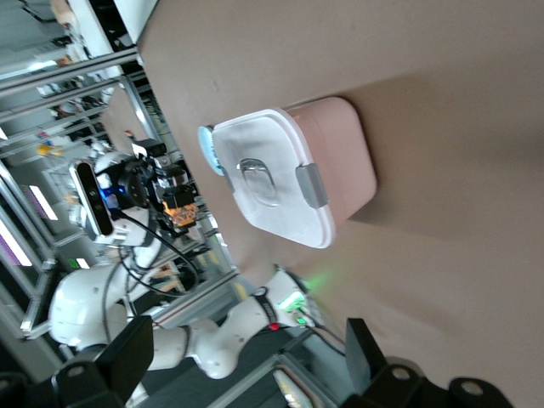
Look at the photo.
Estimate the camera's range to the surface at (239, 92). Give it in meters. 0.832
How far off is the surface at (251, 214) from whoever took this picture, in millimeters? 708
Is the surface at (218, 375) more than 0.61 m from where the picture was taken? yes
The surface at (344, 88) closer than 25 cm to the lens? no
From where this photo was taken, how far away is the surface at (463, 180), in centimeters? 43.6
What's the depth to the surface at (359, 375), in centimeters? 12.6
